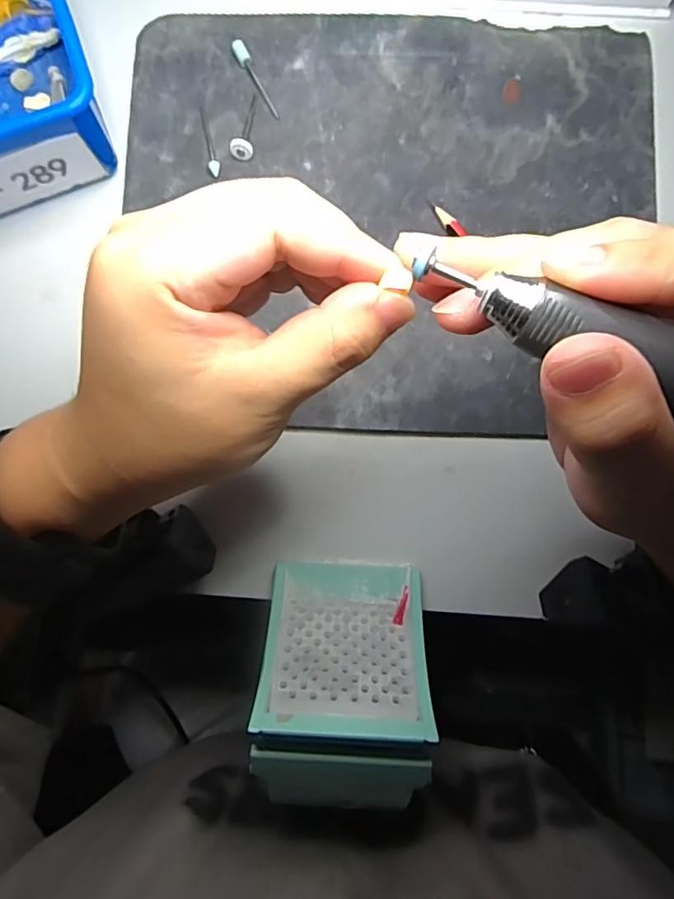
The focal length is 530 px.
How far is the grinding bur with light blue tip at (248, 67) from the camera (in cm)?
30.3
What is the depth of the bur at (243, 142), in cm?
30.1
